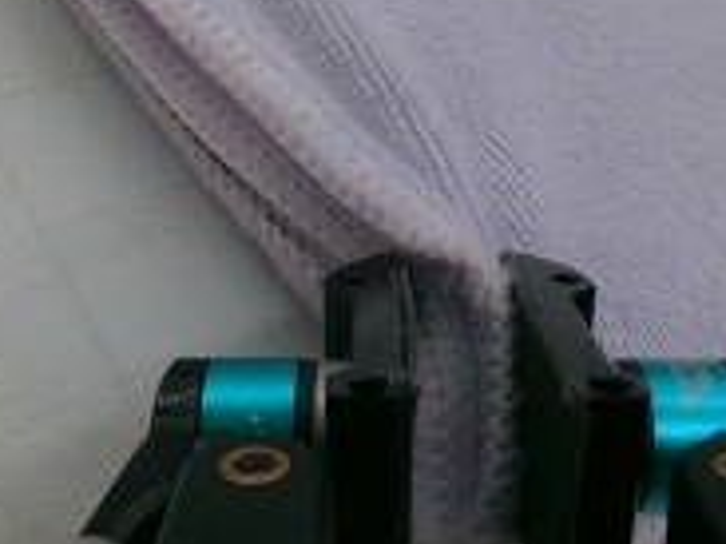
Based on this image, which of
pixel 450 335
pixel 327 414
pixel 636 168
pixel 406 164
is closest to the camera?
pixel 327 414

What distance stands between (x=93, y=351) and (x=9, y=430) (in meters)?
0.014

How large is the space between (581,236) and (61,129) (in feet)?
0.251

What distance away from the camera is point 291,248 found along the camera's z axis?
3.96 inches

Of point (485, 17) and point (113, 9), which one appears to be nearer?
point (113, 9)

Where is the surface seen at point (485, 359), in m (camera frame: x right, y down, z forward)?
(0.013, 0.009, 0.093)

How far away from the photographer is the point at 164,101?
114 mm

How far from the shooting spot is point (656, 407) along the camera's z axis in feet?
0.253

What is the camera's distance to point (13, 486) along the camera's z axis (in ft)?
0.313

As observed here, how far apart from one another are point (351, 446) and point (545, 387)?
20mm

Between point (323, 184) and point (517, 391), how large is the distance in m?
0.032

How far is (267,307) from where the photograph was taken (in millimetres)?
106

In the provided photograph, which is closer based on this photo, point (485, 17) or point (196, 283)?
point (196, 283)

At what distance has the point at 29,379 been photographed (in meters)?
0.103

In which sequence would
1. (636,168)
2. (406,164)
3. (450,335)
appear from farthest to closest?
(636,168), (406,164), (450,335)

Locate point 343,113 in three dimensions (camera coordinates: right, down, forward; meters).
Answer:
(-0.003, -0.021, 0.117)

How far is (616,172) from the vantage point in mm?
141

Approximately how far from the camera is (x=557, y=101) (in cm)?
15.1

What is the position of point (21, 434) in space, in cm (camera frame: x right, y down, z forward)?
(-3.9, 1.9, 9.9)

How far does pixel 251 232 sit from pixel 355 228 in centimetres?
1.3

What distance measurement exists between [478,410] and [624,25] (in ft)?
0.352

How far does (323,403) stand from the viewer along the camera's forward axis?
76 millimetres

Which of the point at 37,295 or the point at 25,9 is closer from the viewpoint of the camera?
the point at 37,295
